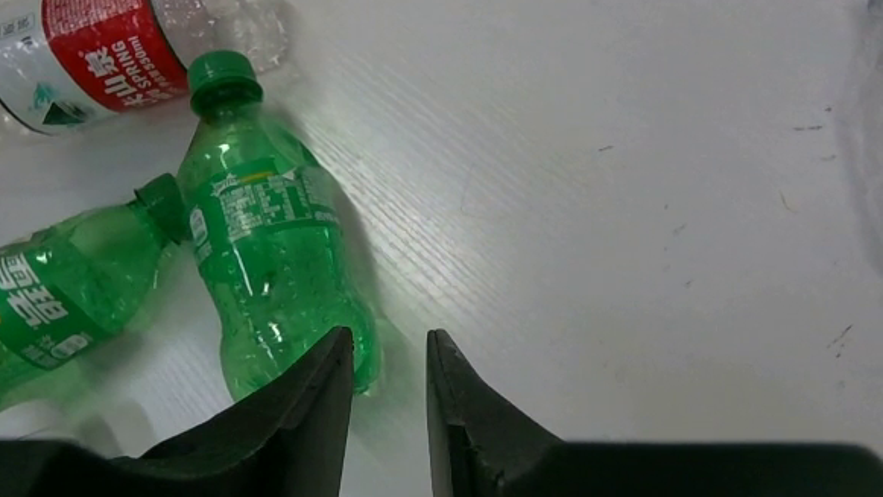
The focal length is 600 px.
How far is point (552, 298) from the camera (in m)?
0.25
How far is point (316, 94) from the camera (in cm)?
29.5
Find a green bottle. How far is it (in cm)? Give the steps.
Pixel: (256, 190)
Opposite edges: (194, 244), (333, 211)
Span in pixels = sqrt((333 - 194)^2 + (244 - 211)^2) = 143 px
Physical span: about 5.5 cm
Distance = focal length * physical span / span in pixels = 600 * 5.5 / 143 = 23.1 cm
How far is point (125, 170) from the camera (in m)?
0.31
